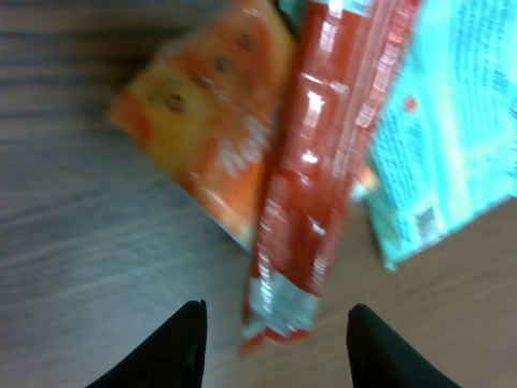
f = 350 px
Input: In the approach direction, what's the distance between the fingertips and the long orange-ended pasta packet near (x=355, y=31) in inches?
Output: about 1.0 inches
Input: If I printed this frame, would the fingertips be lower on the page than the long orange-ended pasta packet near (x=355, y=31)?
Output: yes
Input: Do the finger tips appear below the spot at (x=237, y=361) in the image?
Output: no
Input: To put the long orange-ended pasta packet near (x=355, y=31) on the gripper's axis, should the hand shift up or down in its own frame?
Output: up
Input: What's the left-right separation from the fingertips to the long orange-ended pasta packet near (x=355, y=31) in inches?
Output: right: 0.8 inches
